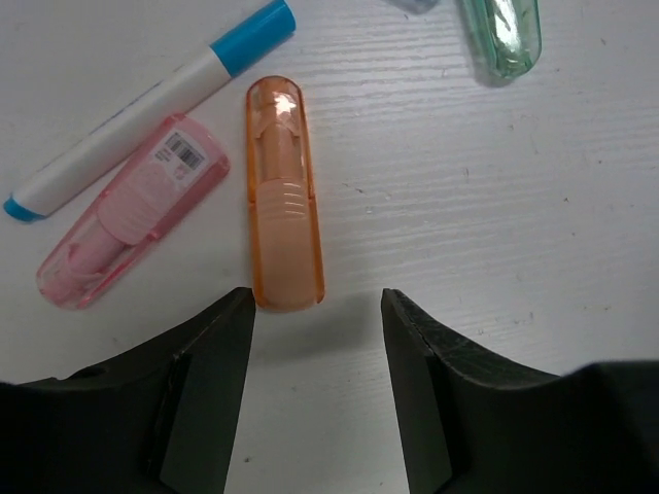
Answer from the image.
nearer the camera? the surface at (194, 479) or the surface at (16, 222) the surface at (194, 479)
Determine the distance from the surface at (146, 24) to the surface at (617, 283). ~8.5 in
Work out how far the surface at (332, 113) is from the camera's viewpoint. ~6.0 in
